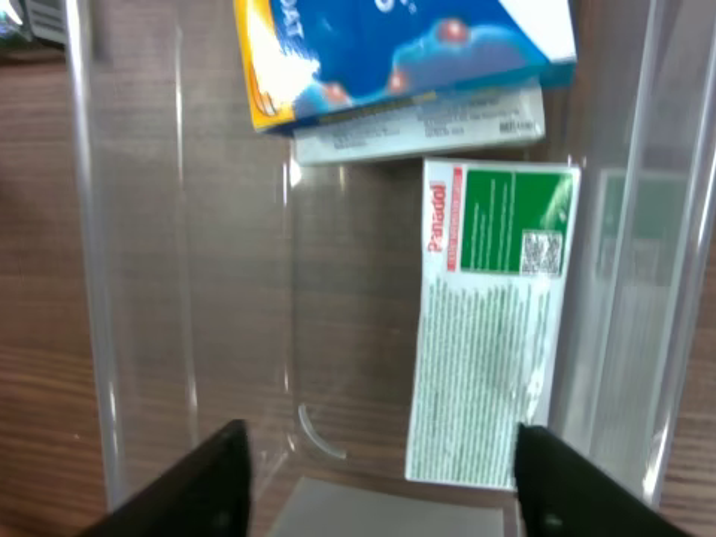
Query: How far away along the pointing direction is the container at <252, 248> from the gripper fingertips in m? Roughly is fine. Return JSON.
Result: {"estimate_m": 0.13}
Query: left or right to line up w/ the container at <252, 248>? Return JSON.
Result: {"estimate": "left"}
